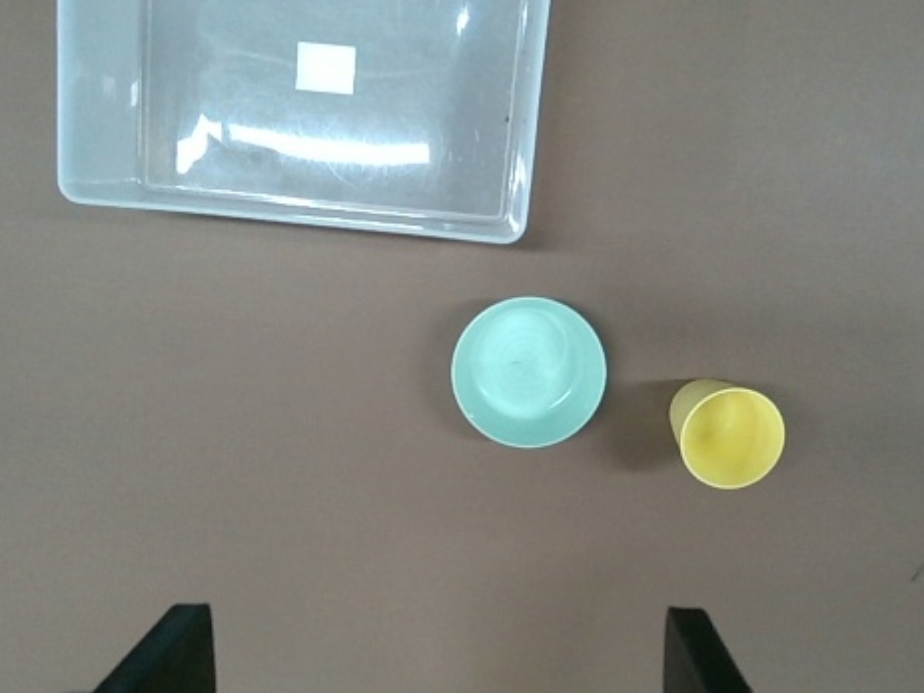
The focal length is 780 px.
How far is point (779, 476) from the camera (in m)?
0.658
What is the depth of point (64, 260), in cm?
62.7
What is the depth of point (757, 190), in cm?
61.2
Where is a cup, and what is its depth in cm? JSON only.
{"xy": [727, 424], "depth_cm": 61.7}
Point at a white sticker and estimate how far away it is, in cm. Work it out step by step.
Location: (328, 64)
Endpoints: (298, 66), (354, 70)
Span in pixels = √((354 - 298)² + (70 - 66)²) = 56 px
True span ≈ 4.4 cm
Depth = focal length · true span / span in pixels = 780 · 4.4 / 56 = 61.3 cm
